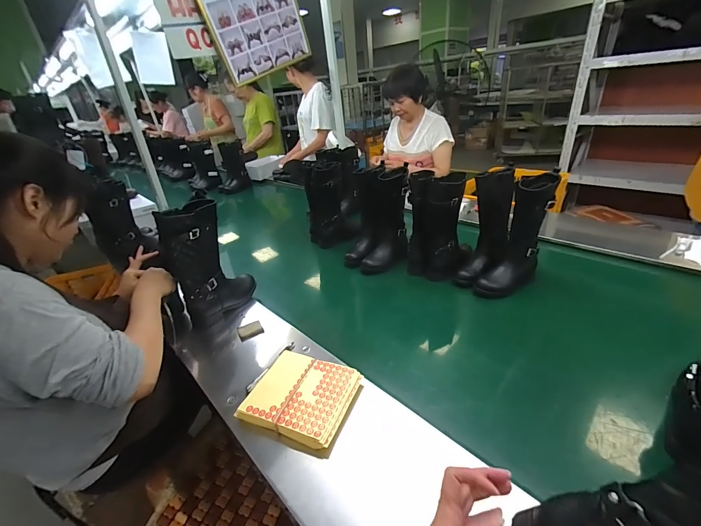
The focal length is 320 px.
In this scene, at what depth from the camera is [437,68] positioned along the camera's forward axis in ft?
7.98

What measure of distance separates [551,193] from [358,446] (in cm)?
71.6

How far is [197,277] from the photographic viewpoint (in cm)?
81.4

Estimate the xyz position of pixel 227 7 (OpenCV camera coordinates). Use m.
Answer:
(-0.436, -0.905, 1.130)

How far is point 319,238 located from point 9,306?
0.88 m

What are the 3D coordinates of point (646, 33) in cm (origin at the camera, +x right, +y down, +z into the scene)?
(171.9, -133.3, 185.1)

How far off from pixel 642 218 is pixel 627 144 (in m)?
0.91

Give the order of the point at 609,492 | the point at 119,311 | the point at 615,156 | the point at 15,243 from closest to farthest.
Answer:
the point at 609,492 → the point at 15,243 → the point at 119,311 → the point at 615,156

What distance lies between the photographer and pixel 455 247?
37.18 inches

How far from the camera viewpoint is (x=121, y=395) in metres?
0.55

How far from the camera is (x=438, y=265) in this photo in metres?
0.94

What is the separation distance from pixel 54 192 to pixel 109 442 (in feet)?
1.66

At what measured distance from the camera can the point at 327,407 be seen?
22.27 inches

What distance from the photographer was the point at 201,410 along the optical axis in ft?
2.85

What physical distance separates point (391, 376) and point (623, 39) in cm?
258.3

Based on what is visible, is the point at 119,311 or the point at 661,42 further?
the point at 661,42

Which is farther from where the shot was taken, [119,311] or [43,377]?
[119,311]

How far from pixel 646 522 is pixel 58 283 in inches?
108.86

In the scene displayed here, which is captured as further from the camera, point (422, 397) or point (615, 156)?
point (615, 156)

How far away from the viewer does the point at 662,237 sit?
1.39m

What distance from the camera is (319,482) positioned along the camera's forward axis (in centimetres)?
49.0

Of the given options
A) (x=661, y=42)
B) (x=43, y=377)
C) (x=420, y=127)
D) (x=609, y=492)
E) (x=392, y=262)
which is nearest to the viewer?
(x=609, y=492)

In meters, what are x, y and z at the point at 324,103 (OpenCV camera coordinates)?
(-0.166, -1.025, 2.052)
